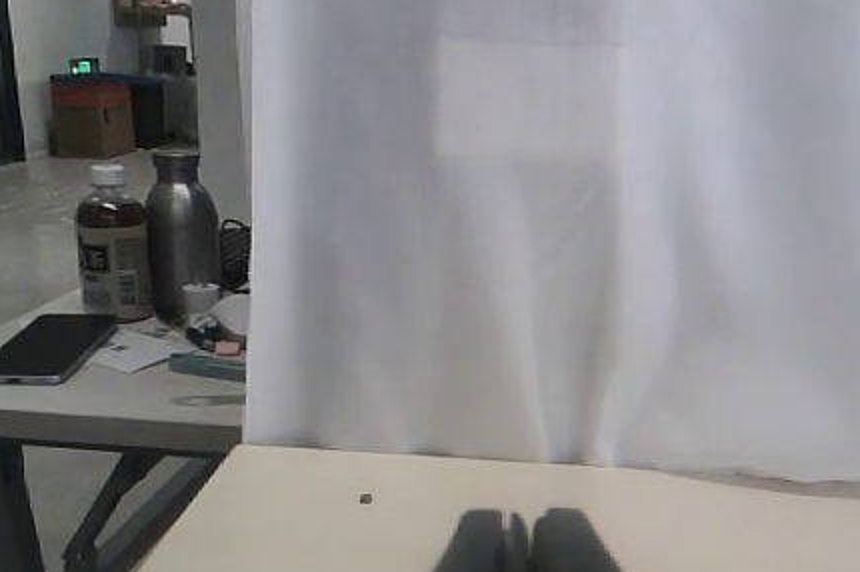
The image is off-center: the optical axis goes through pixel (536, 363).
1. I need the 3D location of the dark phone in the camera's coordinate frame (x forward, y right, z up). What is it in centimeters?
(90.5, -44.1, 1.4)
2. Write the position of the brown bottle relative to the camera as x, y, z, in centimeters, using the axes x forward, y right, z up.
(98.7, -42.3, 14.5)
